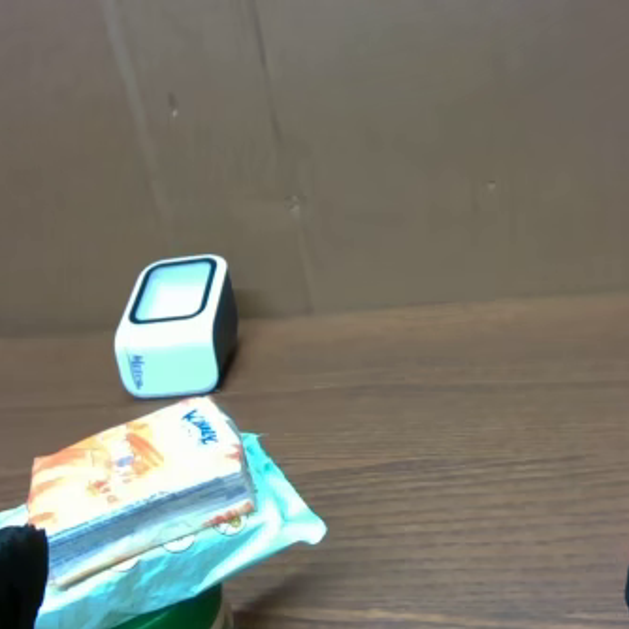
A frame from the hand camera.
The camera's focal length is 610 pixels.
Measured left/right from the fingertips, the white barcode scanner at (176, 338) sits 0.139 m left.
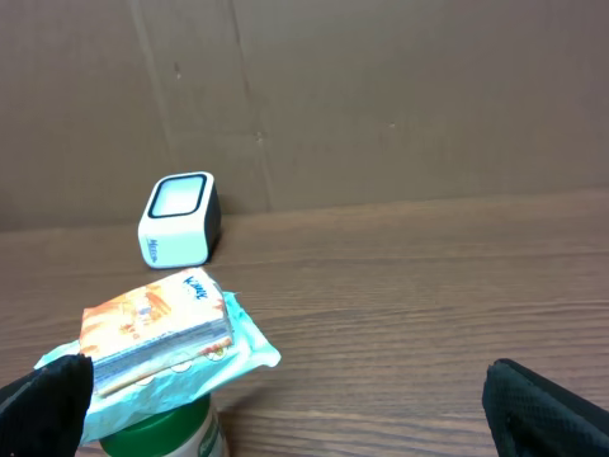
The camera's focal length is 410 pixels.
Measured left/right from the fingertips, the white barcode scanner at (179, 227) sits 0.139 m left.
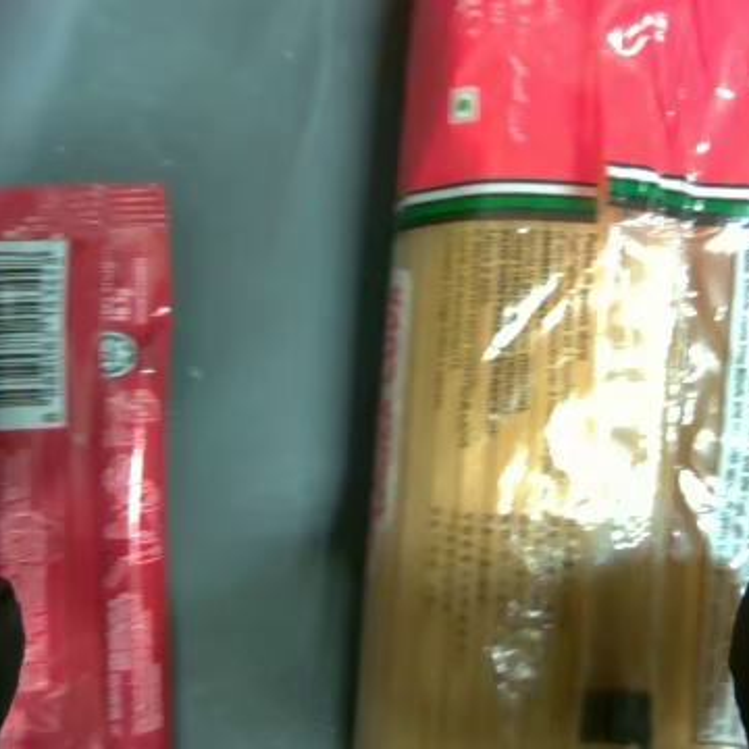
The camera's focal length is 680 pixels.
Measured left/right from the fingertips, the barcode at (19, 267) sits 0.056 m left.
